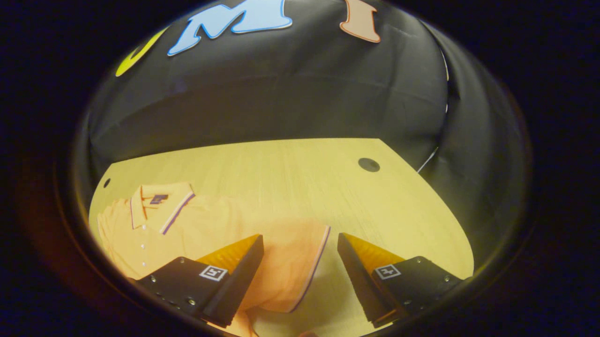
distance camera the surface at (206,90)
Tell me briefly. Roughly 24.9 cm from the viewpoint.
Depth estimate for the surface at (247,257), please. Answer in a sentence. The surface at (247,257) sits about 9.4 cm away.
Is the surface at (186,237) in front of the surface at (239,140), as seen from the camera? Yes.
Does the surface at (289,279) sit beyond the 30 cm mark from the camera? No.
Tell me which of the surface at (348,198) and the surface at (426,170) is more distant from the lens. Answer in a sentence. The surface at (426,170) is more distant.
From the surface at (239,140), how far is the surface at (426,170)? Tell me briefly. Somewhere around 65.9 cm.
